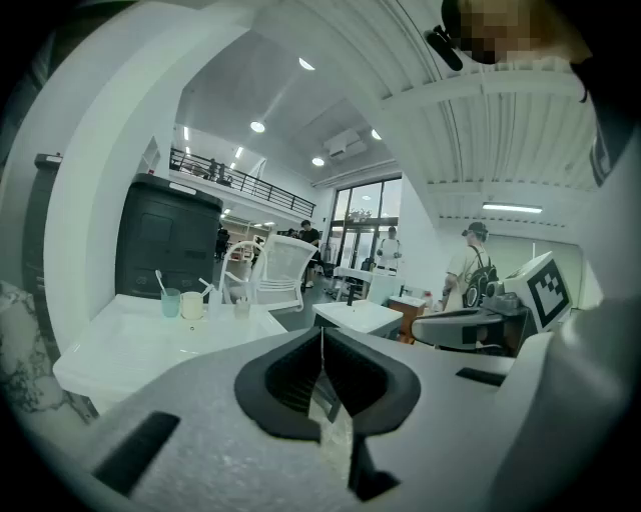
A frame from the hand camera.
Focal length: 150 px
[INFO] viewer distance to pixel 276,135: 182in
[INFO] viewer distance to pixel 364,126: 155in
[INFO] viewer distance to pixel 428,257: 150in
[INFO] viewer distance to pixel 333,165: 245in
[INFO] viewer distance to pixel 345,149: 182in
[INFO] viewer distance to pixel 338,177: 245in
